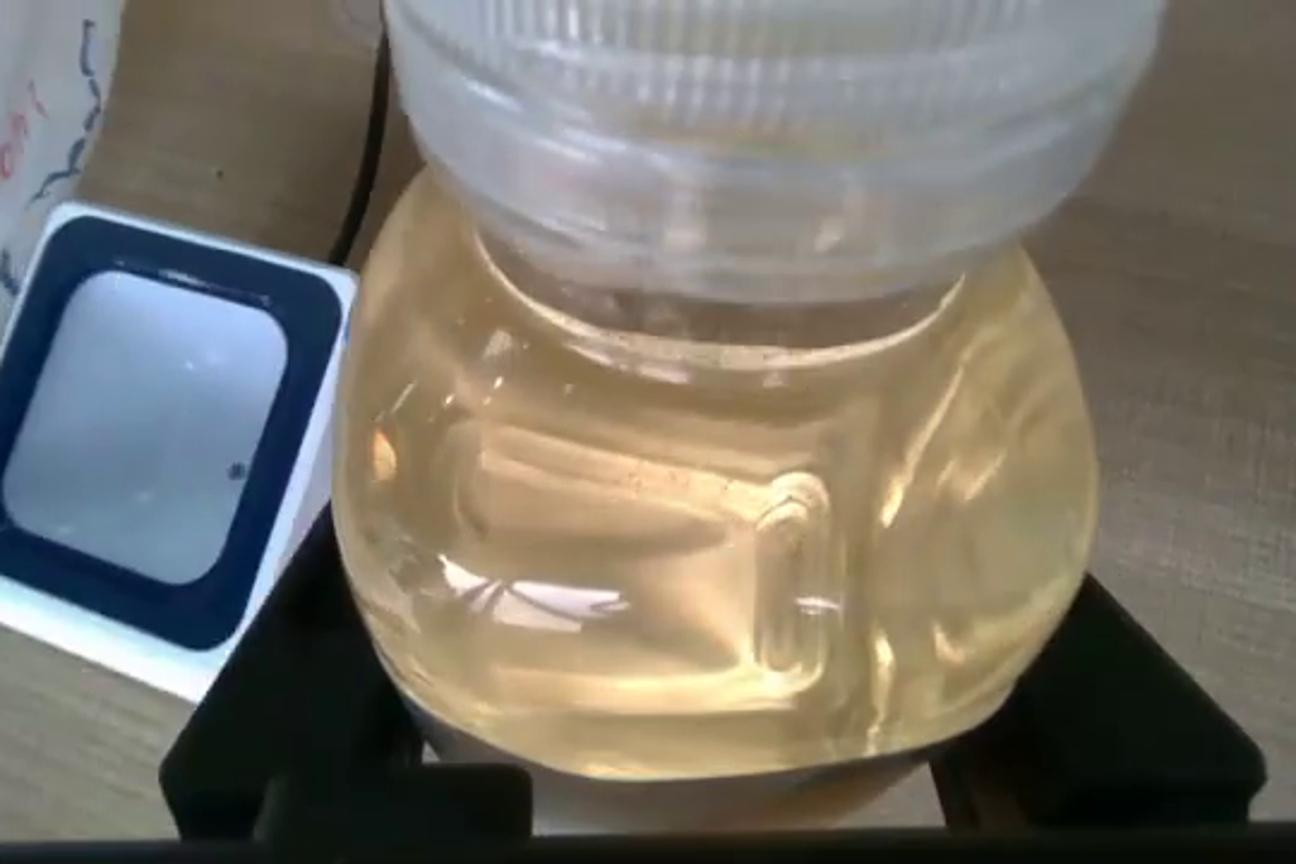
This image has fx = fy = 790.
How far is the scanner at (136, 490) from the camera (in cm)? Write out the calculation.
Actual size ~ 10.4 cm
Opposite edges: (72, 653), (234, 242)
Apparent size = sqrt((234 - 72)**2 + (653 - 242)**2) = 442 px
Depth = focal length * actual size / apparent size = 790 * 10.4 / 442 = 18.6 cm
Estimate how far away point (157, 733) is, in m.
0.224
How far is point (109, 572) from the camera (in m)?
0.179
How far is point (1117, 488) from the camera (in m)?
0.214
